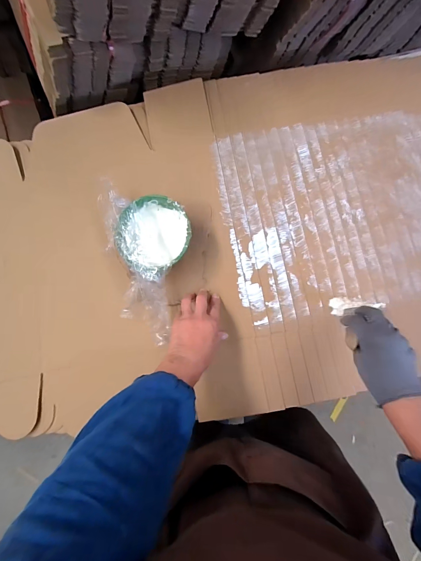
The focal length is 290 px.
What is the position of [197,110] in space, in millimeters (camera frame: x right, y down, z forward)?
(-27, -360, 606)

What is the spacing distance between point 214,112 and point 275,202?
23.5 centimetres

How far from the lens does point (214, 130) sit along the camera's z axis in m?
0.594

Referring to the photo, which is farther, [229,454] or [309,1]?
[309,1]

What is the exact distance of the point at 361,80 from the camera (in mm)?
652

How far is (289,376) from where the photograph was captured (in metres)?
0.525

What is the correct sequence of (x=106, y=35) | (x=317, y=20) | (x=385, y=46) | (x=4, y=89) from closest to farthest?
(x=106, y=35) < (x=317, y=20) < (x=385, y=46) < (x=4, y=89)

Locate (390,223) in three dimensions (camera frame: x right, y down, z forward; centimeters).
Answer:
(35.8, -11.5, 57.3)

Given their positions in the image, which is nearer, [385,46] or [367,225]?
[367,225]

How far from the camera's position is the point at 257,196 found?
22.35 inches

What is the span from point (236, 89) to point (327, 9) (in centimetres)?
26.1

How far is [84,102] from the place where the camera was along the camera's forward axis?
2.261 feet

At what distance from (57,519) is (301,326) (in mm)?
434

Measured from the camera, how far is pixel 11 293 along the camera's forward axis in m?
0.608

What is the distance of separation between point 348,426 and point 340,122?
1.192m

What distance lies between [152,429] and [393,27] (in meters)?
1.092

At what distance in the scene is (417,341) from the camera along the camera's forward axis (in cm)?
54.5

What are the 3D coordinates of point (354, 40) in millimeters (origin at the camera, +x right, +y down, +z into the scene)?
(381, -638, 763)

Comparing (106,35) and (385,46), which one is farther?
(385,46)

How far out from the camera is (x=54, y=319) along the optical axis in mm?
624

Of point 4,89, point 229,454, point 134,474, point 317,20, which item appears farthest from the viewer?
point 4,89

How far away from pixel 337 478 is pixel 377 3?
39.15 inches

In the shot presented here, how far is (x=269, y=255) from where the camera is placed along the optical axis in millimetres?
551
